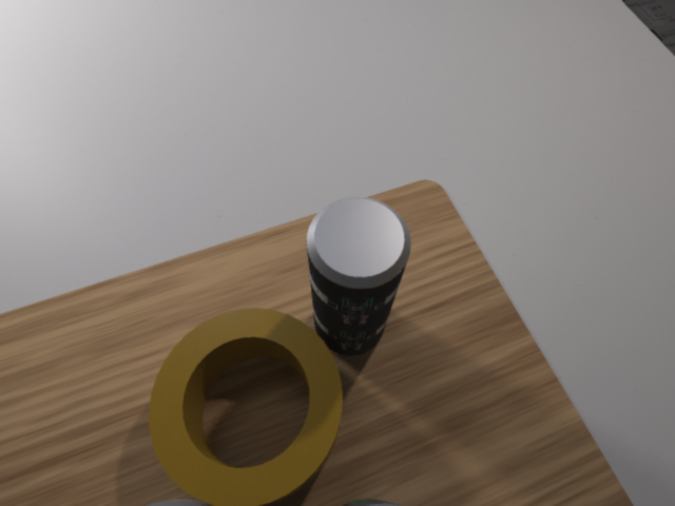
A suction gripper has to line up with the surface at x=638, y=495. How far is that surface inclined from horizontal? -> approximately 0 degrees
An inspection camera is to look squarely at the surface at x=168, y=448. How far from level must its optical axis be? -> approximately 90 degrees
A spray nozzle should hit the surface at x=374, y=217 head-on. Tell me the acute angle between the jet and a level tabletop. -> approximately 90 degrees
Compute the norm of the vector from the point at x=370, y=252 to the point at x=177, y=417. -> approximately 15.4 cm
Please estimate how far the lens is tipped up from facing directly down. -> approximately 28 degrees
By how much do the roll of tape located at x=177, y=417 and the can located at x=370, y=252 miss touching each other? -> approximately 0.6 cm
